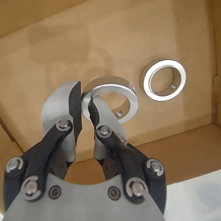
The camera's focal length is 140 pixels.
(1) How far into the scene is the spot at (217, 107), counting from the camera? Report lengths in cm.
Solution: approx. 20.7 centimeters
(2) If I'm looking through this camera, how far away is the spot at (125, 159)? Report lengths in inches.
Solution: approx. 3.1 inches
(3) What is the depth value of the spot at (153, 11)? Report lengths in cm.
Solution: approx. 14.6 centimeters
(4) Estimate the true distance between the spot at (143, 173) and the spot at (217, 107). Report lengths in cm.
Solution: approx. 18.3 centimeters
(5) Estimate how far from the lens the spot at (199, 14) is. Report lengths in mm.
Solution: approx. 154 millimeters
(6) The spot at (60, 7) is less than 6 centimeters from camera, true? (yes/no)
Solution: no
